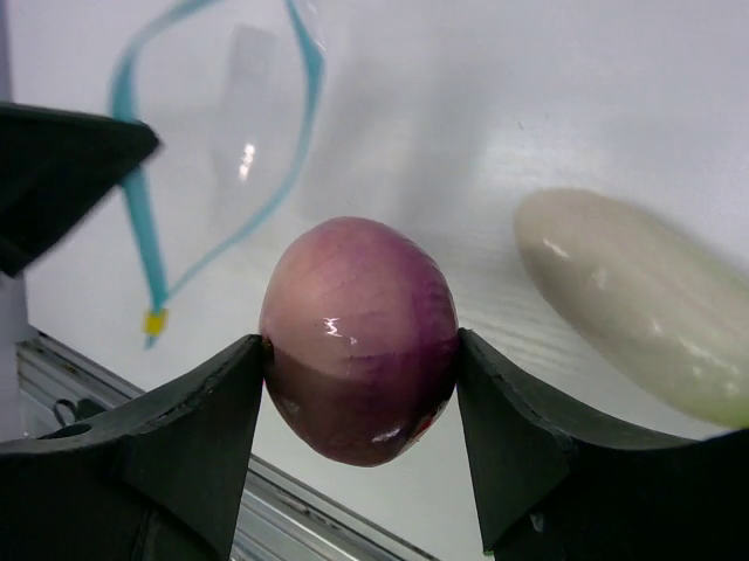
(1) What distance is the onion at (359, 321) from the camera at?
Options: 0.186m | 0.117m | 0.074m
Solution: 0.117m
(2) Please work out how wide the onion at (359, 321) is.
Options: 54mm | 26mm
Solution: 54mm
